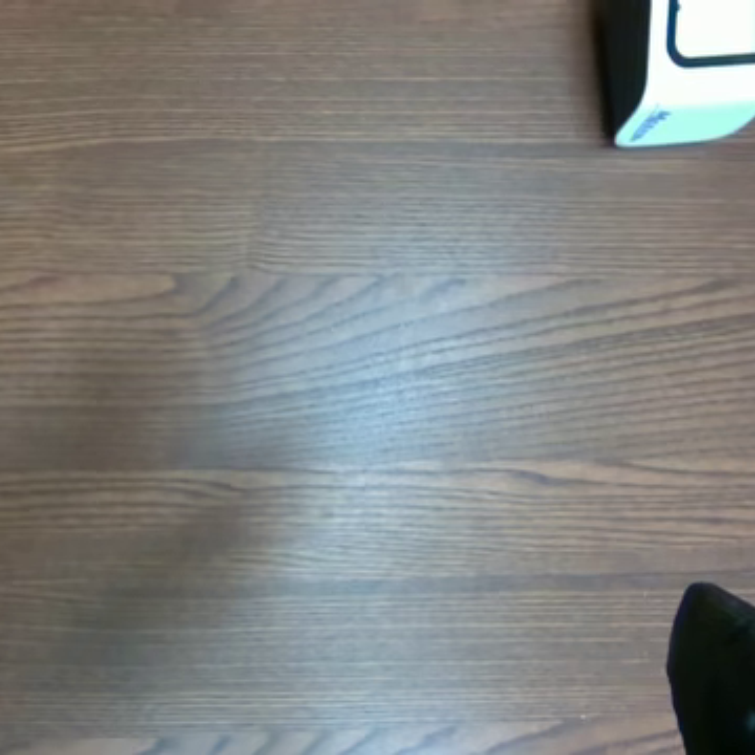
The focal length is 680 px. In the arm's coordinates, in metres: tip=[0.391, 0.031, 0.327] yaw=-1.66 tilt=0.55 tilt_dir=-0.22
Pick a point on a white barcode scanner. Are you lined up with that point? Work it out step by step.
White barcode scanner: pixel (697, 51)
Spot straight below the gripper: (258, 482)
Error right in the image: about 0.250 m
Error up in the image: about 0.255 m
Image right, in the arm's axes = (cos(yaw), sin(yaw)) = (cos(-1.66), sin(-1.66)) = (-0.089, -0.996)
Image up, in the arm's axes = (-sin(yaw), cos(yaw)) = (0.996, -0.089)
Move = error right * image right + error up * image up = 0.250 * (-0.089, -0.996) + 0.255 * (0.996, -0.089) = (0.232, -0.272) m
Goal = tip + move = (0.391, 0.031) + (0.232, -0.272) = (0.623, -0.241) m
Distance to move = sqrt(0.232^2 + (-0.272)^2) = 0.358 m
Lined up (within 0.02 m)? 0.358 >= 0.02, so no
